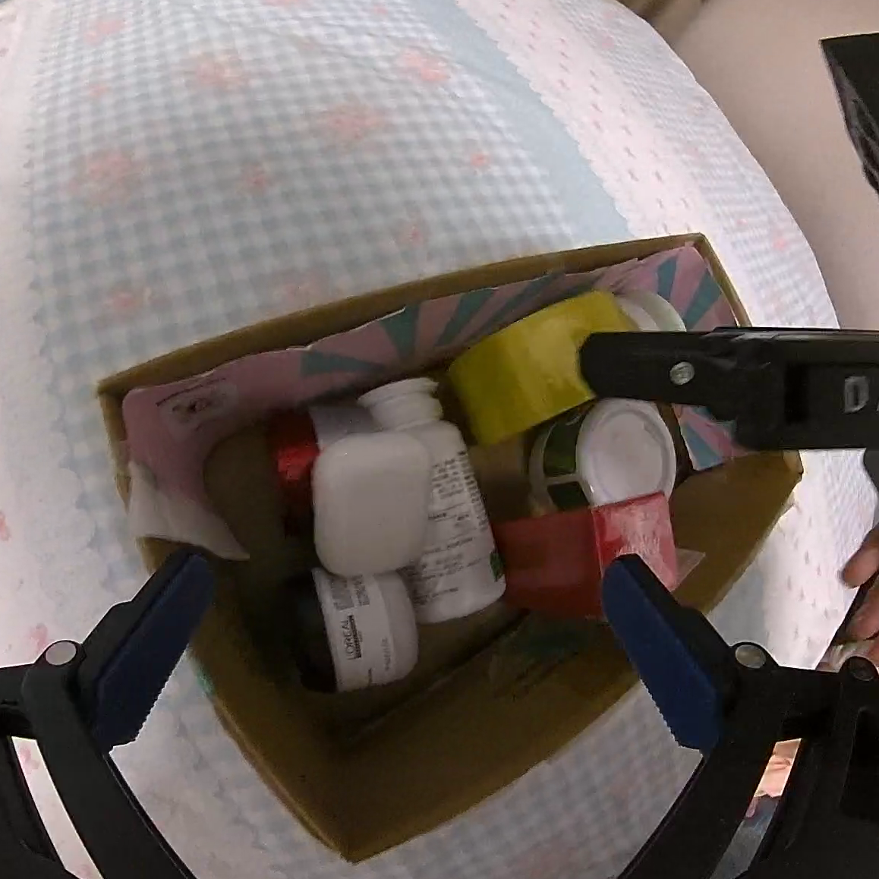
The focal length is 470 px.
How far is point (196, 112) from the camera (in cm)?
22.6
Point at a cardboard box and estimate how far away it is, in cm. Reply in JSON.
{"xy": [371, 768], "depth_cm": 14.9}
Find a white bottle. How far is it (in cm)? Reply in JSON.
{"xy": [455, 576], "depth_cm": 18.1}
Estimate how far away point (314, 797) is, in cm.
11.0
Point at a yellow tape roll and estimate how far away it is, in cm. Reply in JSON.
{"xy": [519, 377], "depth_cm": 19.4}
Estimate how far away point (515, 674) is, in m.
0.181
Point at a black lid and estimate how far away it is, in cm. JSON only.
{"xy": [308, 631], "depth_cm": 15.9}
